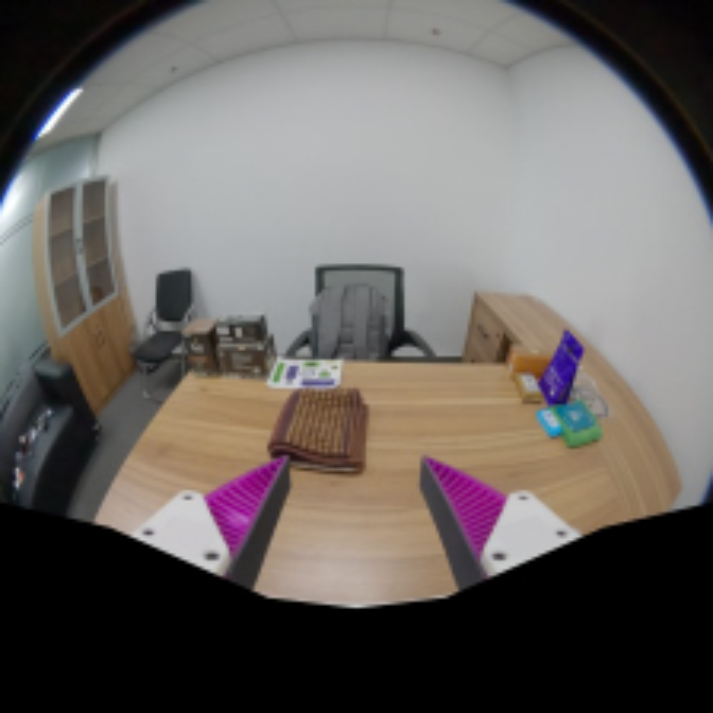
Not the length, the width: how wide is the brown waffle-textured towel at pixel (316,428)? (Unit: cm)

Approximately 17.8 centimetres

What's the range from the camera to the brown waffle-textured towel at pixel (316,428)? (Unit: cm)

Approximately 53.4 centimetres

